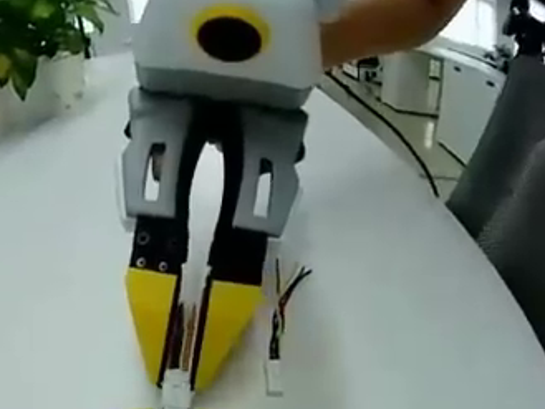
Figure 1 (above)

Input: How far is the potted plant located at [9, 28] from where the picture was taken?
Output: 0.398 metres
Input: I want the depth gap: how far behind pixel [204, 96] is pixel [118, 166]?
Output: 0.194 metres
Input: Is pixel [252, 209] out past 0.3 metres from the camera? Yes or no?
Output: no
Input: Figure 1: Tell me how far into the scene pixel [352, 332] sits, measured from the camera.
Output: 0.181 metres
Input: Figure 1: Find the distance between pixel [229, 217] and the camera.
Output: 0.149 metres
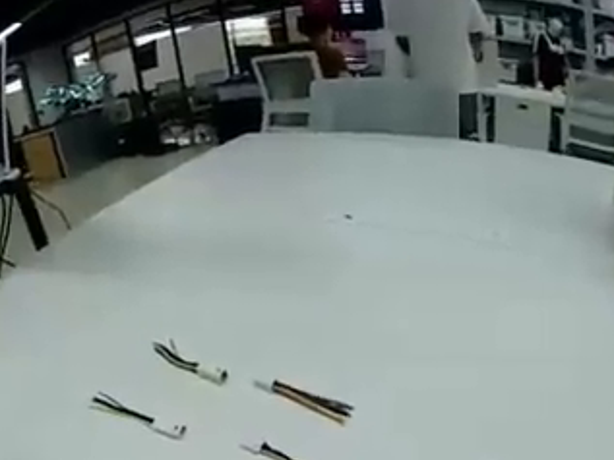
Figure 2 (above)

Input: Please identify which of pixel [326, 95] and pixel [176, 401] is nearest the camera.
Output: pixel [176, 401]
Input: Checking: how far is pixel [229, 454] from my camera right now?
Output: 0.249 metres
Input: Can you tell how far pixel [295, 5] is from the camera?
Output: 4.363 metres
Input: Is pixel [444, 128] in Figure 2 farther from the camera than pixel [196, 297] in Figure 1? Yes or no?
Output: yes
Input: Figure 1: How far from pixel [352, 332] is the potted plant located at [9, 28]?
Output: 0.623 metres
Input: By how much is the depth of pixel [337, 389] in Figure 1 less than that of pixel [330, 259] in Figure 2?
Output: 0.342 metres
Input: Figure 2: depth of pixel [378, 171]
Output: 0.797 metres
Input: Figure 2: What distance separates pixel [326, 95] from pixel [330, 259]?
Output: 0.826 metres
